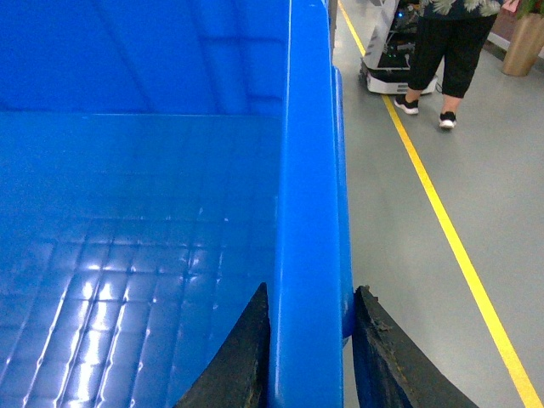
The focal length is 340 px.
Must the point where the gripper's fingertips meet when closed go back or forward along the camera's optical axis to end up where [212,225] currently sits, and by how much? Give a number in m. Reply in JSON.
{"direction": "forward", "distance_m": 0.160}

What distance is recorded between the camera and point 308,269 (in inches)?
3.15

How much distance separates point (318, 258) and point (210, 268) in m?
0.177

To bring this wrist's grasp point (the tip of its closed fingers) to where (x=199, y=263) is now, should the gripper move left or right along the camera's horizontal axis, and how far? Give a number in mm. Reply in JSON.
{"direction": "left", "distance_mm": 66}

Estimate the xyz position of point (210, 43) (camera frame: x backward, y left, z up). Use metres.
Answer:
(-0.248, 0.050, 0.122)

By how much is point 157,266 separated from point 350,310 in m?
0.197

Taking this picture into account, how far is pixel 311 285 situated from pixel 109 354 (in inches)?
7.85

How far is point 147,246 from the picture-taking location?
255mm

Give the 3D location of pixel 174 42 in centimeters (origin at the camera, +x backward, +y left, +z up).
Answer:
(-24.3, 7.4, 12.1)

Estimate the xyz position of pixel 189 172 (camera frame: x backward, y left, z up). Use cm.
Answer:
(-28.2, 7.4, 3.2)

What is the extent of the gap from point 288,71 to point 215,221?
0.546 ft

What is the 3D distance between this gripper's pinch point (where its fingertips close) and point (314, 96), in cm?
5.8

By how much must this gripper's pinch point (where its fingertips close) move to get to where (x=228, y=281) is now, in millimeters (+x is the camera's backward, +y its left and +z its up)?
(-140, 45, -27)

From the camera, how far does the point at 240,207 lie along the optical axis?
268mm

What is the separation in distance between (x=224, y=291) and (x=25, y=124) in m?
0.245

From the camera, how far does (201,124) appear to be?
0.975 feet

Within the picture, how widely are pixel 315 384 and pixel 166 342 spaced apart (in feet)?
0.591

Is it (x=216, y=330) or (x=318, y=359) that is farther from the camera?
(x=216, y=330)

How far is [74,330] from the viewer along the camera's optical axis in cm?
22.9

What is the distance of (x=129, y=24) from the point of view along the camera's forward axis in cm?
23.7

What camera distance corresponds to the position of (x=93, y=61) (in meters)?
0.261

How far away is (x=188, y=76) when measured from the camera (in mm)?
261

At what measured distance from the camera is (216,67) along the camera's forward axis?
261 millimetres

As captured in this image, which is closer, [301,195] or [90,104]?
[301,195]

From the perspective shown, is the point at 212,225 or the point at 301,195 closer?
the point at 301,195
